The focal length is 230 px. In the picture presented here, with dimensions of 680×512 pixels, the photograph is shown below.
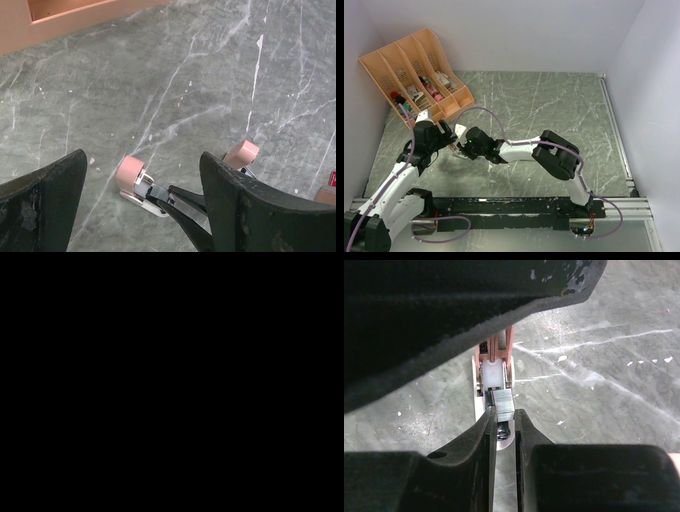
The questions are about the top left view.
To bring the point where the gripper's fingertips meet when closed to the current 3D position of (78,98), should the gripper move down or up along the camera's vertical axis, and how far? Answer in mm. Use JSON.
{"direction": "up", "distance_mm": 46}

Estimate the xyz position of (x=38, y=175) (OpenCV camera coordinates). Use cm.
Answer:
(-5.6, 2.1, 9.4)

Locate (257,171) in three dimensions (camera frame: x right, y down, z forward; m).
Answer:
(0.124, 0.063, 0.322)

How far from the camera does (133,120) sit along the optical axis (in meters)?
0.24

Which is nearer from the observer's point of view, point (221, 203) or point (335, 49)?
point (221, 203)

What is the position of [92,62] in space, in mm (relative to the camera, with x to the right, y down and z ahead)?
(-77, -64, 225)

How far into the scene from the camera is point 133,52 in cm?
24.5

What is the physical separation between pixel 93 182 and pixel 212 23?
0.24 meters

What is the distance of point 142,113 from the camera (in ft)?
0.81

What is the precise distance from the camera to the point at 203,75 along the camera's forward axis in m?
0.29

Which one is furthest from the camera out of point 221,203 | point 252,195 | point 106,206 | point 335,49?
point 335,49

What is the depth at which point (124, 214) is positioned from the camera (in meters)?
0.23

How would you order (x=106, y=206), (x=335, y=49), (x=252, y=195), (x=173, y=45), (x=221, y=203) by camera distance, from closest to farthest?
(x=252, y=195) → (x=221, y=203) → (x=106, y=206) → (x=173, y=45) → (x=335, y=49)

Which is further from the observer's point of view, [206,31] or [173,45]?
[206,31]

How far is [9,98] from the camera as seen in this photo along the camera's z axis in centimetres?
19.1

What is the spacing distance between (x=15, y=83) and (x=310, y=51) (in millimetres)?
420

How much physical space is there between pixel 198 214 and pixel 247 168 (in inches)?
3.67

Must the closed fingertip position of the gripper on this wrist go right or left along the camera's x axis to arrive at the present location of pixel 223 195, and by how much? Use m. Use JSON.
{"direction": "right", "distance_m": 0.041}

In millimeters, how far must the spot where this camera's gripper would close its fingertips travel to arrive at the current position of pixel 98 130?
95

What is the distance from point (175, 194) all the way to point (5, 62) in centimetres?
19.8

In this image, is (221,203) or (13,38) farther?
(13,38)

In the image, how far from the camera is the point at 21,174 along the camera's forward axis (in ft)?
0.64

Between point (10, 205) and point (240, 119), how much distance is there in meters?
0.29

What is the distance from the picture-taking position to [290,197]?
7.9cm

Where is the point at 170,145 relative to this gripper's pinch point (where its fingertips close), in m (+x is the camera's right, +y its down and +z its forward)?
(0.019, 0.004, 0.114)

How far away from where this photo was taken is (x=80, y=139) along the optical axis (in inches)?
8.56

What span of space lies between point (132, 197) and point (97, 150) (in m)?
0.06
